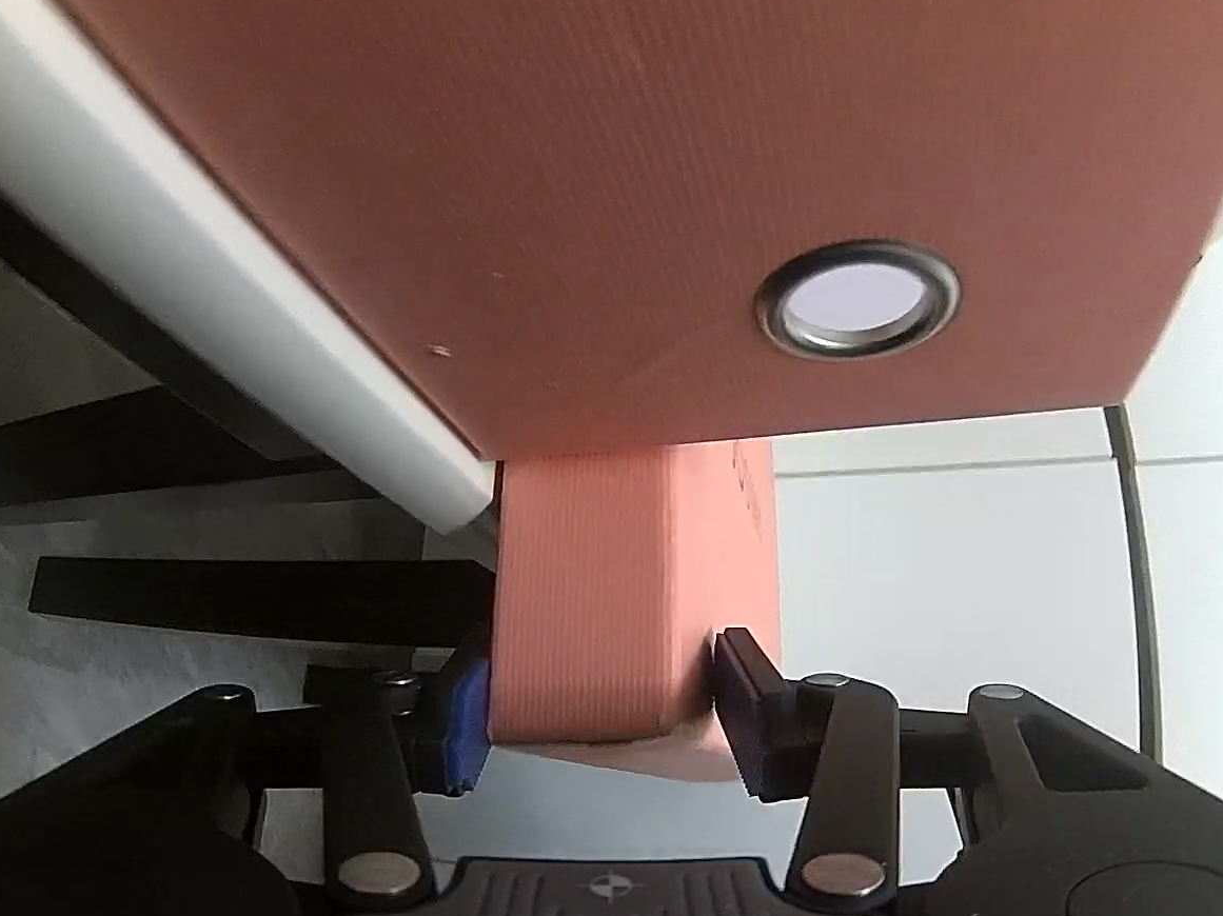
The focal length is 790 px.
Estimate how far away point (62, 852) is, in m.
0.05
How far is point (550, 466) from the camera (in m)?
0.15
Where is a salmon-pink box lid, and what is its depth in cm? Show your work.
Location: (631, 557)
Edge pixels: (625, 450), (638, 738)
Span in pixels = sqrt((638 - 625)^2 + (738 - 450)^2) = 288 px
Real span: about 5.4 cm
Distance from the camera = focal length * real span / span in pixels = 790 * 5.4 / 288 = 14.8 cm
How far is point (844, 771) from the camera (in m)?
0.08
